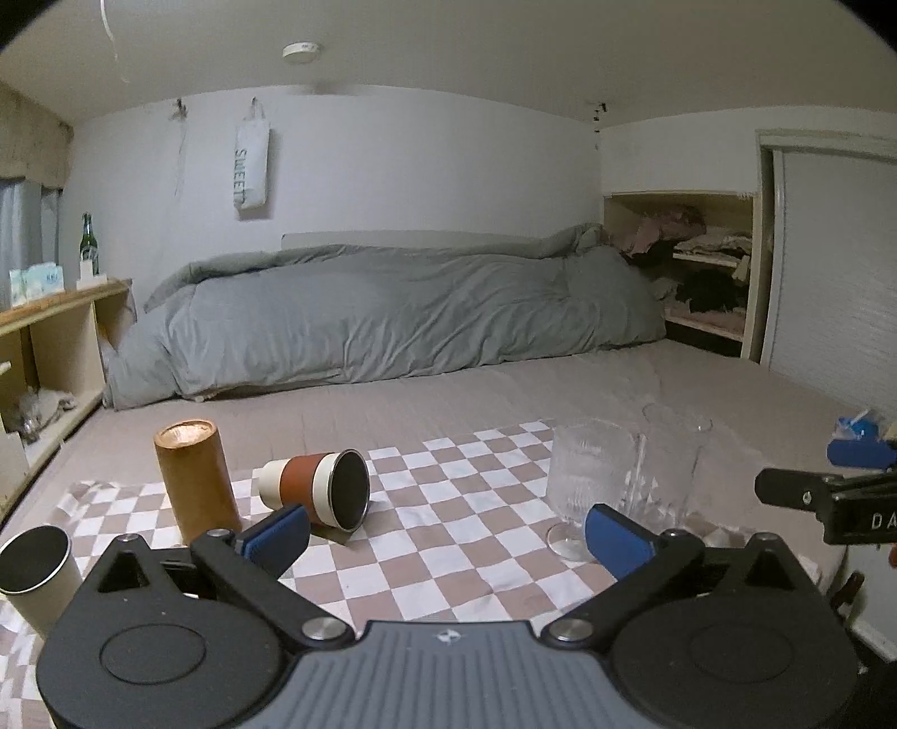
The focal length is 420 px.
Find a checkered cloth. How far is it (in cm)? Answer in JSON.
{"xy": [449, 543], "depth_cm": 39.4}
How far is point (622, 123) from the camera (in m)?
1.415
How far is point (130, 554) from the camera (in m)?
0.074
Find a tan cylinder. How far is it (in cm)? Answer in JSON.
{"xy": [188, 446], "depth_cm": 32.5}
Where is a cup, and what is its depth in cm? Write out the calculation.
Location: (331, 484)
Edges: (307, 455), (317, 523)
Apparent size = sqrt((317 - 307)^2 + (523 - 455)^2) = 69 px
True size: about 6.7 cm
Distance = focal length * true size / apparent size = 420 * 6.7 / 69 = 40.8 cm
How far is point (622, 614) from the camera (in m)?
0.064
